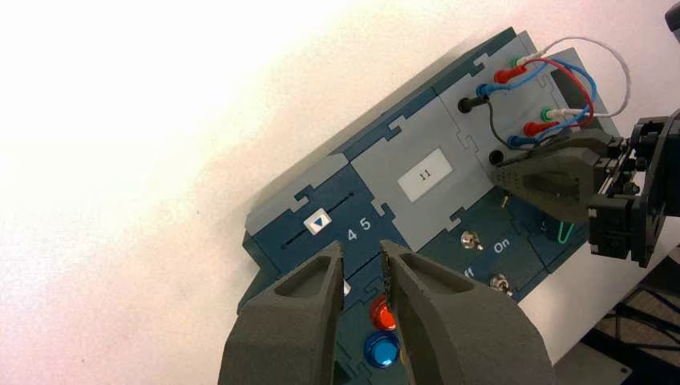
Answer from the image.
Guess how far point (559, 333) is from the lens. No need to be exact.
46 cm.
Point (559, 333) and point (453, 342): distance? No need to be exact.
50 cm.
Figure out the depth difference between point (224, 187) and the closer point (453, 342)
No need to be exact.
28 cm.
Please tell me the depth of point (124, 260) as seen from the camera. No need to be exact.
34 cm.
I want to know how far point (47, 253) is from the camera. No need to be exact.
32 cm.
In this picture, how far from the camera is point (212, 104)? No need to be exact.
35 cm.
